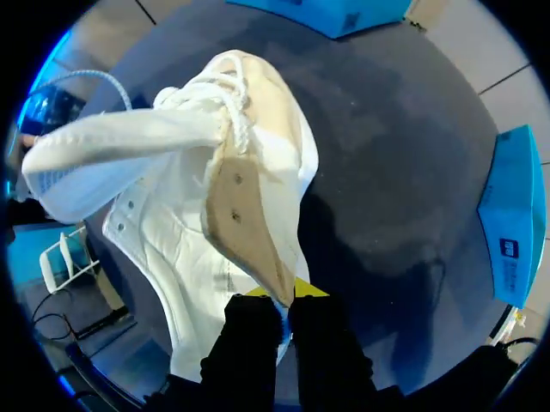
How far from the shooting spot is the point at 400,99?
0.200 metres

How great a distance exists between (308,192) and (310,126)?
0.275ft

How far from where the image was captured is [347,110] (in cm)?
20.4

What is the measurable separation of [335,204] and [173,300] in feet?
0.781

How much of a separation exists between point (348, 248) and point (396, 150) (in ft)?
0.484

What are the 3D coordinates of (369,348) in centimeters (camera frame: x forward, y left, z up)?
(21.0, -13.4, -22.7)

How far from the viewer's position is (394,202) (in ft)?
0.674

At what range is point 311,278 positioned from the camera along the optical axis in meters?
0.211

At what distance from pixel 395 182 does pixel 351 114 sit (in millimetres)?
107

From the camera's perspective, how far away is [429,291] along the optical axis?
20.6 cm

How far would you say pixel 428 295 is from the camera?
0.677ft

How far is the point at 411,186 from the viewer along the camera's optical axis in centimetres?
20.4

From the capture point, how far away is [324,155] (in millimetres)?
207

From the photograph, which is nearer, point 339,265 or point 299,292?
point 299,292

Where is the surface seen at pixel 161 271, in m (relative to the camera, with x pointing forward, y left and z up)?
(0.173, 0.155, -0.074)

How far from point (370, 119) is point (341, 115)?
0.042 m

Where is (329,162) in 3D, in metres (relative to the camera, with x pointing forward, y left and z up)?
(0.207, -0.050, 0.058)

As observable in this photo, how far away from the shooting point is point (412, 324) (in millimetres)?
208

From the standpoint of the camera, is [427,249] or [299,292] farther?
[427,249]

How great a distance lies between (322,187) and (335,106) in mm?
114
